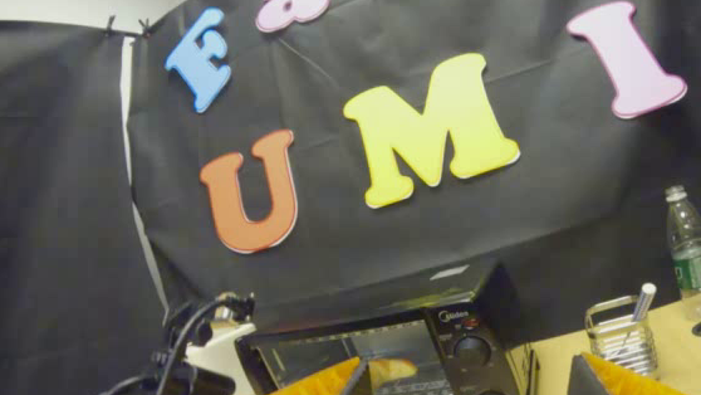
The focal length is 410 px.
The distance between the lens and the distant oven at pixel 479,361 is 333 mm.
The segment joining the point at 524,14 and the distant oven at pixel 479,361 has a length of 809 mm.
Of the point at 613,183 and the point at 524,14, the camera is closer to the point at 613,183.
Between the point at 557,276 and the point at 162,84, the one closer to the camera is the point at 557,276.
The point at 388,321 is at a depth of 379 mm.
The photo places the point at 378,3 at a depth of 935 mm.
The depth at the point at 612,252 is 618 mm.
